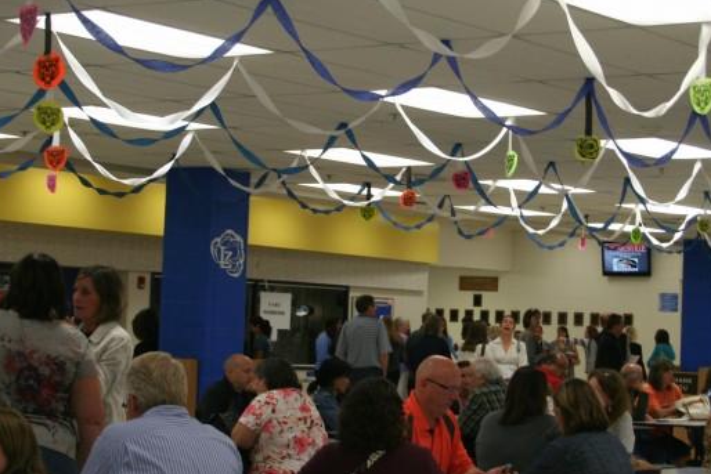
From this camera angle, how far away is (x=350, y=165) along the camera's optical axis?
16036 mm

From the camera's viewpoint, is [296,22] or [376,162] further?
[376,162]

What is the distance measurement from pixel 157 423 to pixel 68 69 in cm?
572

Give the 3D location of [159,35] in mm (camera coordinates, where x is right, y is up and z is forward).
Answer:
(-1150, 1189, 9139)

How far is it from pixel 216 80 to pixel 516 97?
2.09 m

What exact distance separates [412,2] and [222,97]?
13.0 feet

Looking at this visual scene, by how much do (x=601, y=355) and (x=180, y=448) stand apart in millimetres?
12098

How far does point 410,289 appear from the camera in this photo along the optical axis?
25044mm

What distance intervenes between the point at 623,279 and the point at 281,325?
27.9ft

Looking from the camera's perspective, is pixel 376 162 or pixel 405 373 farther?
pixel 405 373

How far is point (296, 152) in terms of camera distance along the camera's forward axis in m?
14.6

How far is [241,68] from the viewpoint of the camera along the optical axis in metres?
9.73

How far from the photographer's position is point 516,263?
28.4 m

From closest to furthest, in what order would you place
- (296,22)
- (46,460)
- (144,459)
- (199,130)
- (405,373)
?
1. (144,459)
2. (46,460)
3. (296,22)
4. (199,130)
5. (405,373)

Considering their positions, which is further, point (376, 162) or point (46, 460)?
point (376, 162)

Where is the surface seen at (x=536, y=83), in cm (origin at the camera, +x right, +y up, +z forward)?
(119, 102, 1010)

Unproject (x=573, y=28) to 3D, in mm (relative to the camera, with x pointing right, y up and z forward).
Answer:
(1009, 969, 7072)

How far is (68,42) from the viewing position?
9.56 meters

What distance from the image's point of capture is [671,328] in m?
28.0

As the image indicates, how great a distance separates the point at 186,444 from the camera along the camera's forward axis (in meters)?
4.36

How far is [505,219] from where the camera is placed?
72.1 feet

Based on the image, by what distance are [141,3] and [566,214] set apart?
1463cm

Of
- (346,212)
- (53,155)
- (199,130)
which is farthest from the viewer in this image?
(346,212)
